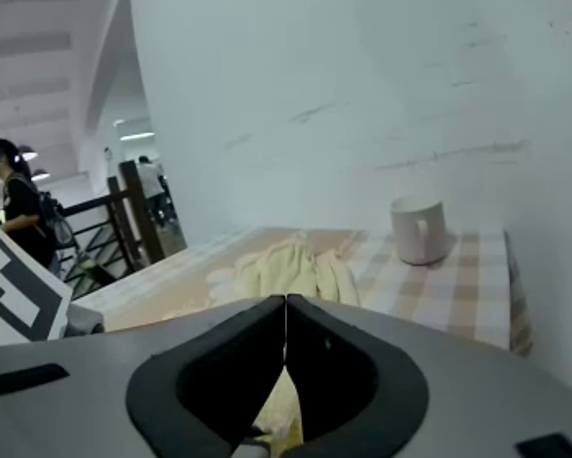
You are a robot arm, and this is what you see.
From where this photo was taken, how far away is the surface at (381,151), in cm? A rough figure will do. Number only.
45
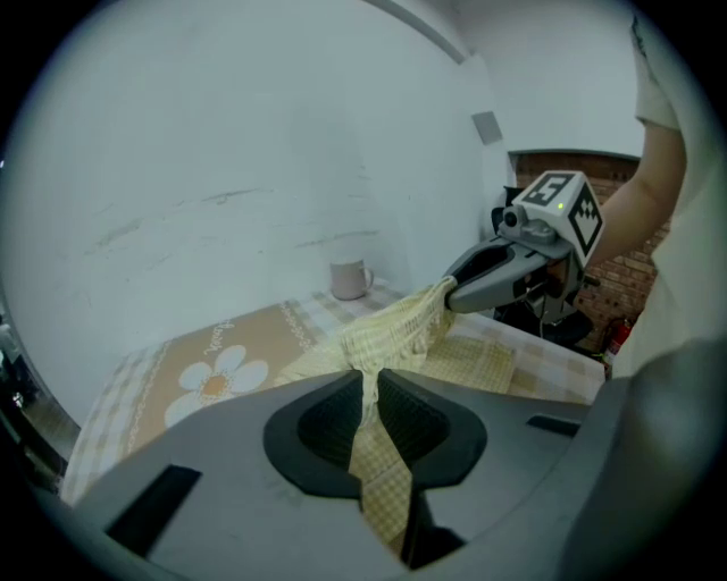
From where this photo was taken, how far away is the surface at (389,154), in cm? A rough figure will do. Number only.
49
